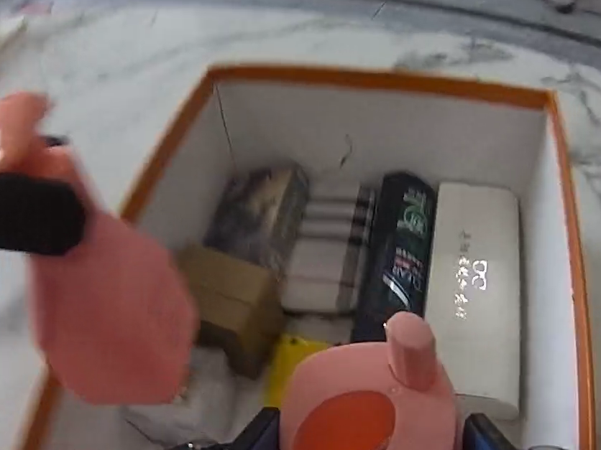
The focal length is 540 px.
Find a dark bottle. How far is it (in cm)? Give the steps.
Location: (403, 251)
Edge pixels: (367, 254), (429, 266)
Size in pixels = sqrt((429 - 367)^2 + (266 - 254)^2) = 63 px
Physical size: about 3.8 cm
Depth = focal length * physical size / size in pixels = 540 * 3.8 / 63 = 32.6 cm
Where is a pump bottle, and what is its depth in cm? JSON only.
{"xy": [112, 316], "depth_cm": 14.1}
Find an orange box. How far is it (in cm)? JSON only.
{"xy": [572, 215], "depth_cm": 23.9}
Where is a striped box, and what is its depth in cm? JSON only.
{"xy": [324, 251], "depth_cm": 34.1}
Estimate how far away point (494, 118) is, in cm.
31.9
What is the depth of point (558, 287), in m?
0.243
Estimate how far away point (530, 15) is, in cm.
141.7
